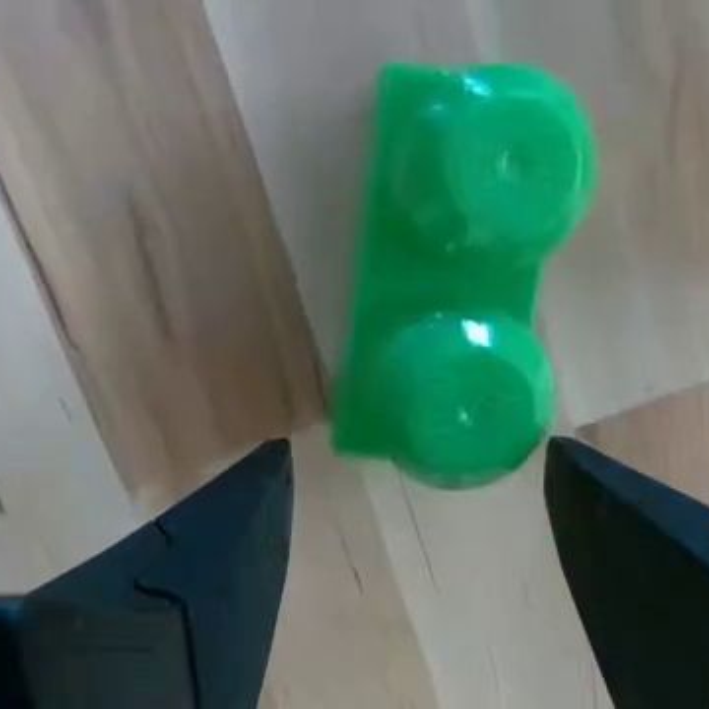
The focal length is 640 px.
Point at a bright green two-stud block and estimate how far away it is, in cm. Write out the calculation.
Pixel: (457, 266)
Edges: (435, 485), (495, 64)
Apparent size = sqrt((495 - 435)**2 + (485 - 64)**2) = 425 px
Actual size ~ 6.4 cm
Depth = focal length * actual size / apparent size = 640 * 6.4 / 425 = 9.6 cm
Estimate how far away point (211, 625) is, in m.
0.067
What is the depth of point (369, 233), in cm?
10.2
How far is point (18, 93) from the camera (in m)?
0.107
